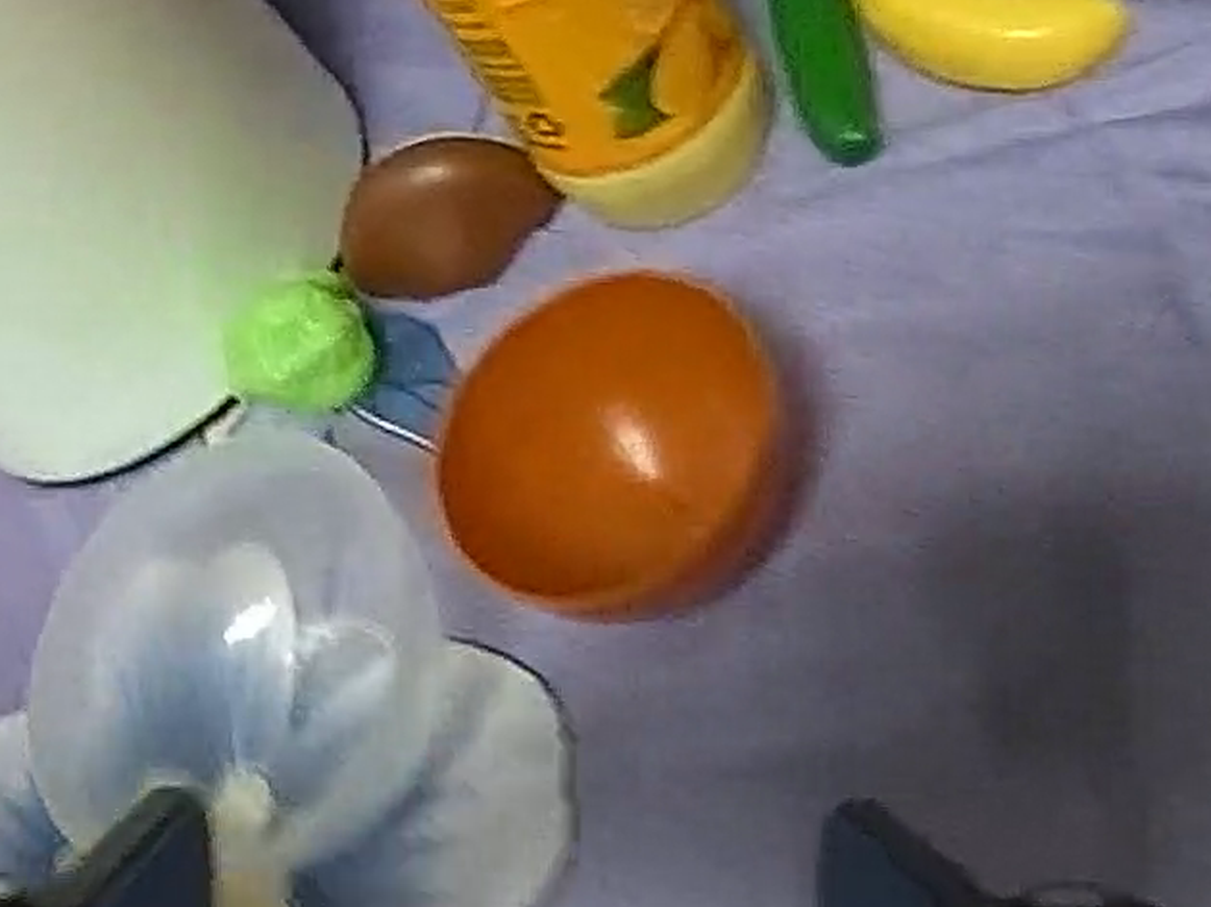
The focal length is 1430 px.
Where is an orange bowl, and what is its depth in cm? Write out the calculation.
Position in the image: (612, 442)
Edges: (453, 548), (777, 362)
Apparent size = √((777 - 453)² + (548 - 362)²) = 374 px
Real size ≈ 6.5 cm
Distance from the camera = focal length · real size / apparent size = 1430 · 6.5 / 374 = 24.9 cm
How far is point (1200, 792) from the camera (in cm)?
20.3
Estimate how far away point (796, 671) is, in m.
0.24
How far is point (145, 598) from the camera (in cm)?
32.6
